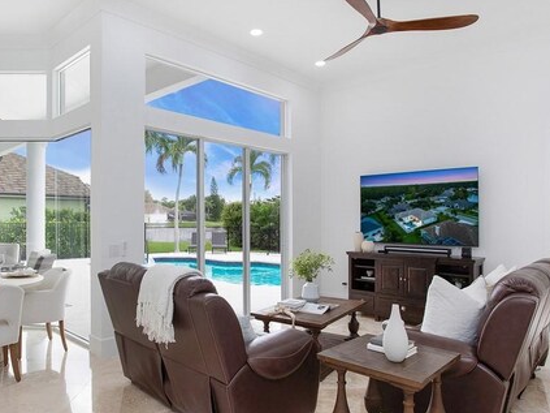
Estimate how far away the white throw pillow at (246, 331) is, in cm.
246.0
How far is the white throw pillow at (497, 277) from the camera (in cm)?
347.3
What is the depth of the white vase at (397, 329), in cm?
210.5
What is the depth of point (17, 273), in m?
3.960
